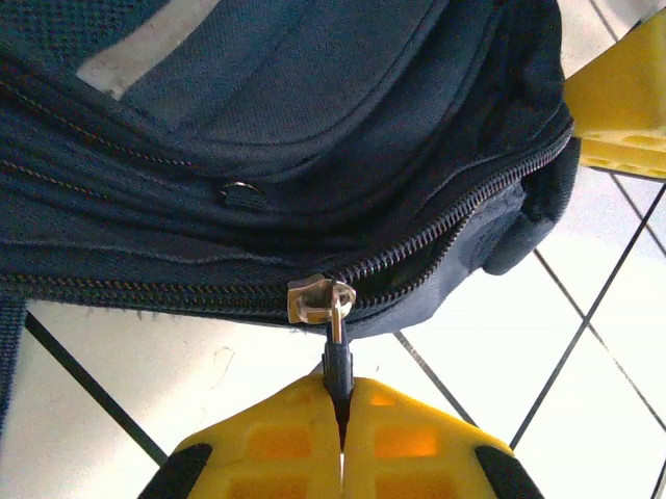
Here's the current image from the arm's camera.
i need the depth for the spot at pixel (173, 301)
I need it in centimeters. 10.1 centimeters
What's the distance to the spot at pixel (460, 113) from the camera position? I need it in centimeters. 14.5 centimeters
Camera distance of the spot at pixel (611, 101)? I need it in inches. 5.0 inches
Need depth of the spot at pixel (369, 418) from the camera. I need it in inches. 2.8 inches
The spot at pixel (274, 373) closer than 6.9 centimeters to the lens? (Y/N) N
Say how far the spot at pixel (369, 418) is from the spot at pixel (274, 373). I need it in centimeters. 9.5 centimeters
